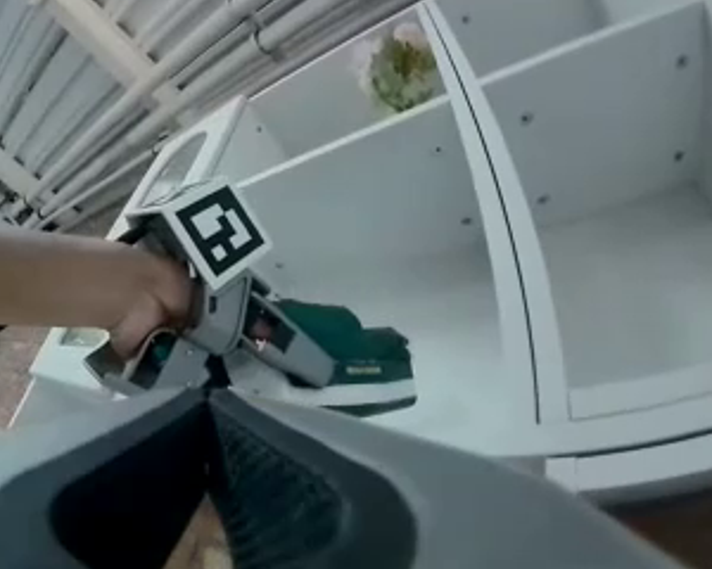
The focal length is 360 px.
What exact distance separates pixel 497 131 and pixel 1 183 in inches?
183.26

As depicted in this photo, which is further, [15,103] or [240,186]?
[15,103]

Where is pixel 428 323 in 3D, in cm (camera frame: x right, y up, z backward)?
(10.2, -5.5, -54.2)

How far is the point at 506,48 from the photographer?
58.7 cm

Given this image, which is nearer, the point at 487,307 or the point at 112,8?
the point at 487,307

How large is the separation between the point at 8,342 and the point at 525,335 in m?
2.629

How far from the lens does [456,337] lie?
20.20 inches

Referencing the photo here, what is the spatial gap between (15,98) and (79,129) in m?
0.652

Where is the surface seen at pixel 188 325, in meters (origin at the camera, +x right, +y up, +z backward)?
(-0.096, -0.028, -0.200)

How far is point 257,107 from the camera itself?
2.359 feet

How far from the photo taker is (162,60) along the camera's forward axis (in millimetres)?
1185

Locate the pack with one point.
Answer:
[366,352]

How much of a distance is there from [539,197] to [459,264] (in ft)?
0.481

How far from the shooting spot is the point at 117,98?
173.9 cm

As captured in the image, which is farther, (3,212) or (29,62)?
(3,212)

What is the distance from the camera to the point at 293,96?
693 mm

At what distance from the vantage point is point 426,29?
1.603ft

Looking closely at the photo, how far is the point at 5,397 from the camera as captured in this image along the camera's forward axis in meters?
1.186
